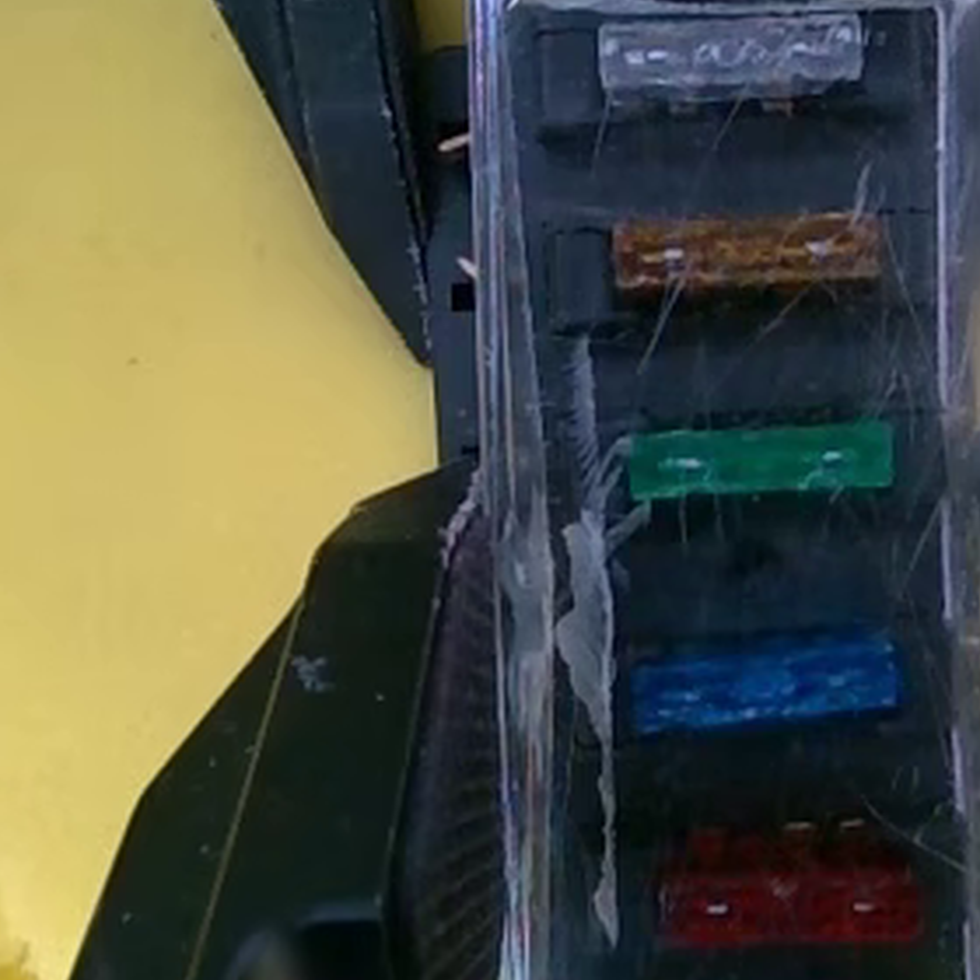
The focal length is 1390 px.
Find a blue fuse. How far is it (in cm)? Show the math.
Location: (820, 673)
Endpoints: (632, 695), (896, 667)
Apparent span = sqrt((896 - 632)**2 + (695 - 667)**2) = 265 px
Actual span ~ 1.8 cm
Distance = focal length * actual span / apparent span = 1390 * 1.8 / 265 = 9.4 cm
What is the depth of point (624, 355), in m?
0.10
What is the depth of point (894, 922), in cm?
9.5
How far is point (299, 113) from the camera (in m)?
0.11
